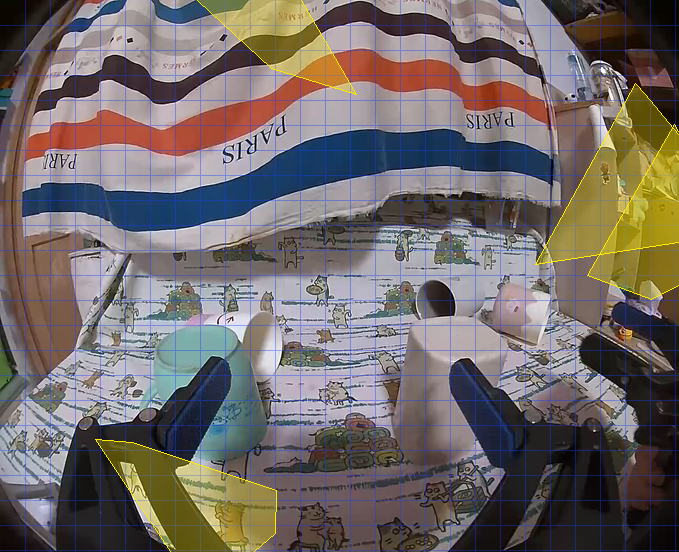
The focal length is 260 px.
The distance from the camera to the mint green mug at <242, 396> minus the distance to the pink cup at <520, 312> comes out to -6.1 inches.
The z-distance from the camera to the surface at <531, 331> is 12.2 inches.
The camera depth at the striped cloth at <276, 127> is 12.6 inches.
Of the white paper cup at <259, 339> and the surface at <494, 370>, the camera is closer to the surface at <494, 370>.
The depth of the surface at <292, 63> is 12.1 inches.
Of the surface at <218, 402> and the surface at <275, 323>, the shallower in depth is the surface at <218, 402>.
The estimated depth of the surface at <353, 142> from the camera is 11.9 inches.
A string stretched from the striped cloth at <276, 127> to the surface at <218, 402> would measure 14.1 inches.
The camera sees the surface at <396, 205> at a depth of 22.9 inches.
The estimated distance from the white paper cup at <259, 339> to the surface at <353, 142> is 10.9 inches.
